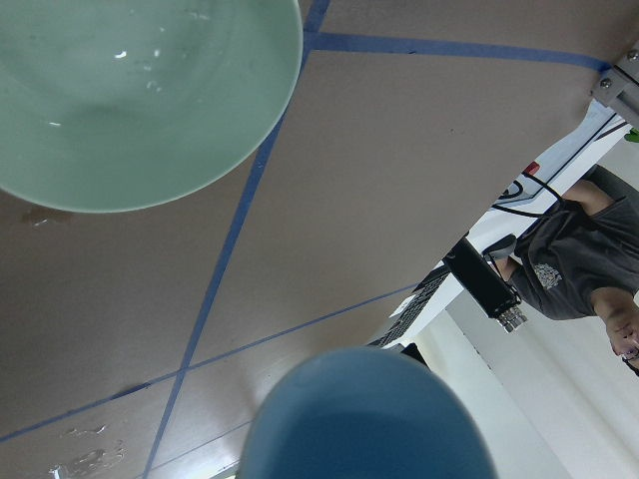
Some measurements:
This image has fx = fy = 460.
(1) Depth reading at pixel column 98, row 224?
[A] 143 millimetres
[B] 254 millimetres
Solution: [B]
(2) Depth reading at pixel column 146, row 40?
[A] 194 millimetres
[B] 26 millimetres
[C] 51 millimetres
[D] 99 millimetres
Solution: [A]
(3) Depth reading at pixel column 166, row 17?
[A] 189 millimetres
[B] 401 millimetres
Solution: [A]
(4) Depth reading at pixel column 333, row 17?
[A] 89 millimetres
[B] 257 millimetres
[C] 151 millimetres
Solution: [B]
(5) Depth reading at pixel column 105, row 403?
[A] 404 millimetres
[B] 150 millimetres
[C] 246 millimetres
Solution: [A]
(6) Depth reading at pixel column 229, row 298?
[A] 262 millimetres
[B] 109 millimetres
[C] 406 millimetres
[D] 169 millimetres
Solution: [C]
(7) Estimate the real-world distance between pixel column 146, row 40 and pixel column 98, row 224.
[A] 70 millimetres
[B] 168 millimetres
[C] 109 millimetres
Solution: [C]
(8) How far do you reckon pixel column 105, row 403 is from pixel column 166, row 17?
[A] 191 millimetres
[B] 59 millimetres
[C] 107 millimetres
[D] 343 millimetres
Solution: [D]
